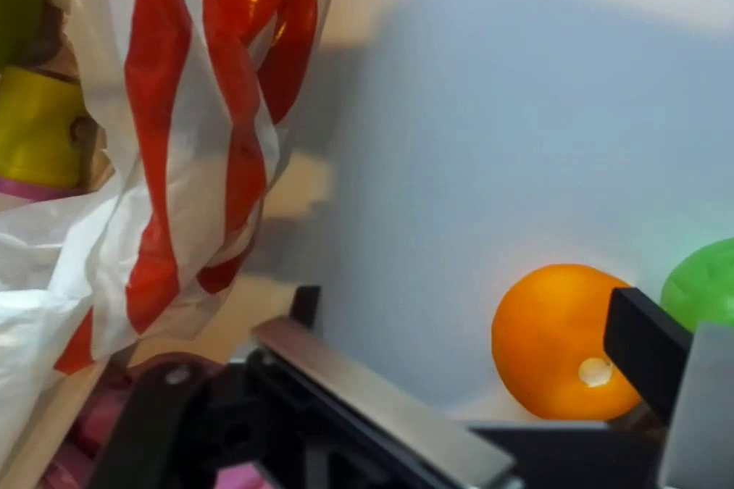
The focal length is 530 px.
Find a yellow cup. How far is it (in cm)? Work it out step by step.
Pixel: (38, 130)
Edge pixels: (23, 197), (51, 75)
Size in pixels = sqrt((51 - 23)^2 + (197 - 75)^2) = 125 px
True size ≈ 5.8 cm
Distance = focal length * true size / size in pixels = 530 * 5.8 / 125 = 24.6 cm
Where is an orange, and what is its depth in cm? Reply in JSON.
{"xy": [552, 345], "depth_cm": 24.2}
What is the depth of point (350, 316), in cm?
30.0
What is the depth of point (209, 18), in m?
0.18
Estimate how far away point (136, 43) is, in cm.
16.9
